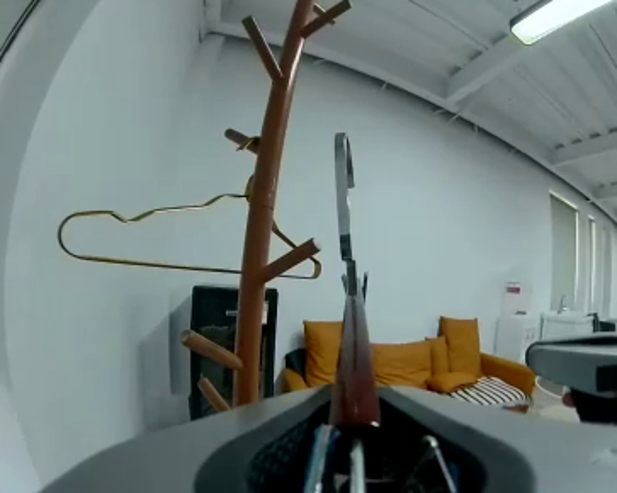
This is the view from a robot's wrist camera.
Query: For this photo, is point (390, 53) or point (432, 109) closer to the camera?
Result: point (390, 53)
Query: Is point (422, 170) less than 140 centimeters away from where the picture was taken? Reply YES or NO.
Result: NO
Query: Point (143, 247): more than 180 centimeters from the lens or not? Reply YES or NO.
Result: NO
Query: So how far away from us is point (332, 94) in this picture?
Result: 183 centimeters
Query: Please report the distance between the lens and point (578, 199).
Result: 285 centimeters
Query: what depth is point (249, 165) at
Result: 163 centimeters
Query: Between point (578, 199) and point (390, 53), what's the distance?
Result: 402 centimeters
